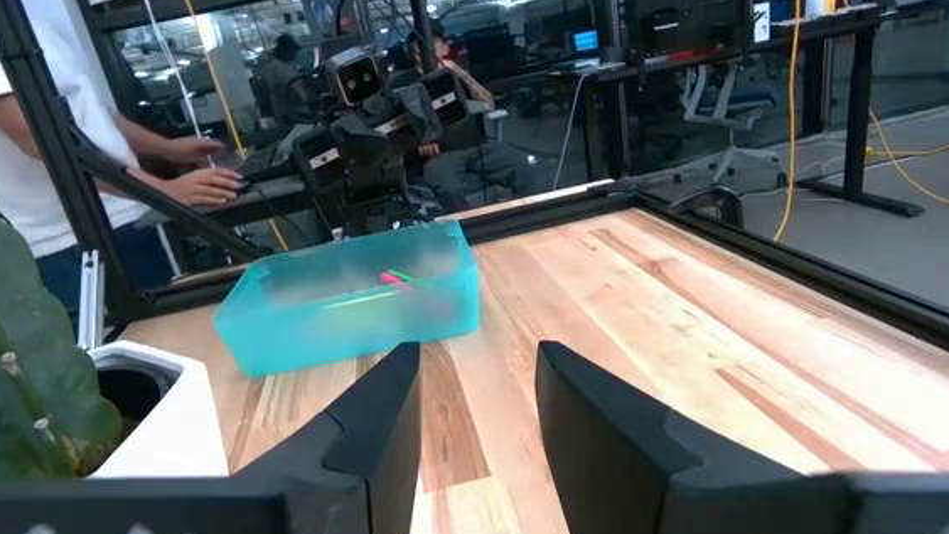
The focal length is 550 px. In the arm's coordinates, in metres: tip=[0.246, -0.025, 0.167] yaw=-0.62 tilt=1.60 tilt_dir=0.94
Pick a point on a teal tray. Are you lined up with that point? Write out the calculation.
Teal tray: at (353, 305)
Where the gripper would land if lowered vertically: below the image
Gap right in the image ≈ -0.109 m
Gap up in the image ≈ 0.369 m
Image right, in the arm's axes = (cos(yaw), sin(yaw)) = (cos(-0.62), sin(-0.62)) = (0.814, -0.581)
Image up, in the arm's axes = (-sin(yaw), cos(yaw)) = (0.581, 0.814)
Move = gap right * image right + gap up * image up = -0.109 * (0.814, -0.581) + 0.369 * (0.581, 0.814) = (0.126, 0.364) m
New position = tip + move = (0.246, -0.025) + (0.126, 0.364) = (0.372, 0.339) m
Length of the move = sqrt(0.126^2 + 0.364^2) = 0.385 m
Lined up (within 0.02 m)? 0.385 >= 0.02, so no
